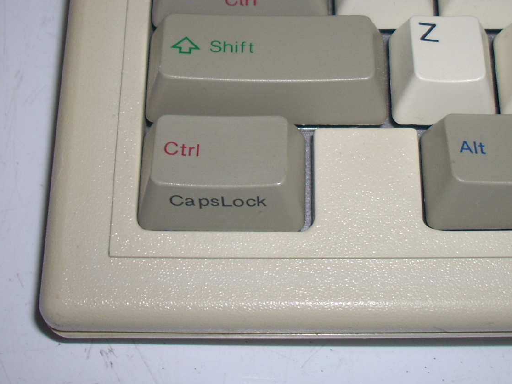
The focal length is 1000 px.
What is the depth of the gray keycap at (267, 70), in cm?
17.6
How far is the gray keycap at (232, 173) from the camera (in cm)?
16.5
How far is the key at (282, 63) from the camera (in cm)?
17.6
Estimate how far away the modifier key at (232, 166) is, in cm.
16.5
